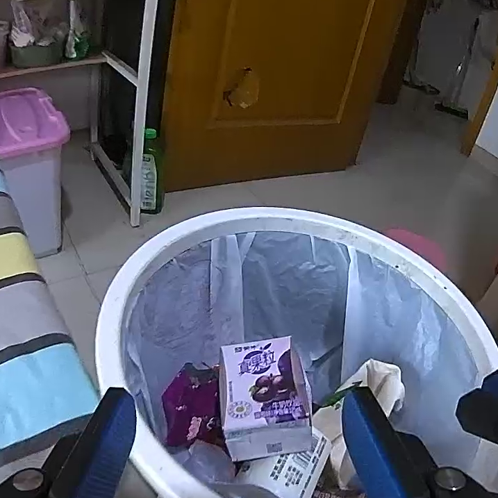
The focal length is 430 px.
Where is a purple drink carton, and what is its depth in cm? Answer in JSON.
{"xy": [263, 387], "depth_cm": 25.6}
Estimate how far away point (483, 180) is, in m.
2.00
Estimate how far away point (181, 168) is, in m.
1.23
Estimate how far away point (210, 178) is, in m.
1.31
